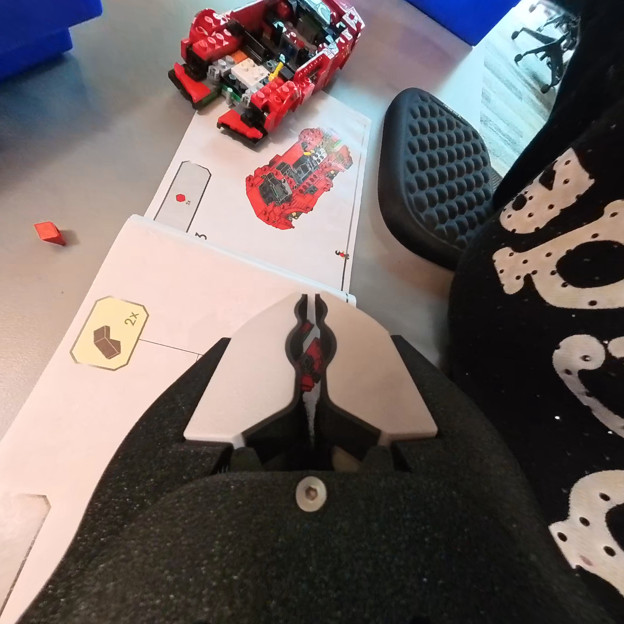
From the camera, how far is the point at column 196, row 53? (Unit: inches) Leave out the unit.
6.1
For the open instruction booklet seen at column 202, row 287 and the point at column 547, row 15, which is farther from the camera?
point at column 547, row 15
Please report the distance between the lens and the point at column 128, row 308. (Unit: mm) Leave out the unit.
118
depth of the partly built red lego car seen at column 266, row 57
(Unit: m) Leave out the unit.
0.180
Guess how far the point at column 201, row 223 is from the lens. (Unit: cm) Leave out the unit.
15.1
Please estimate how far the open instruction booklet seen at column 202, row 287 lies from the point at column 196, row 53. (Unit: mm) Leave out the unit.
144
